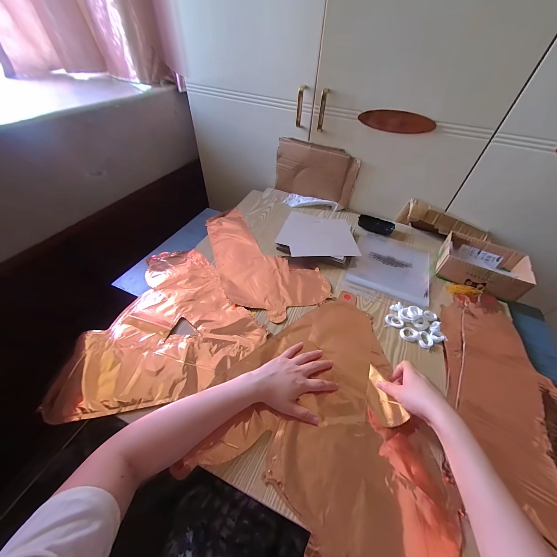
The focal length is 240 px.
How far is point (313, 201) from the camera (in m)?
0.807
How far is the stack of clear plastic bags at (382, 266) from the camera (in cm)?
64.3
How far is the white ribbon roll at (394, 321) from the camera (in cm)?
51.8
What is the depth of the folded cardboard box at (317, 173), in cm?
78.8
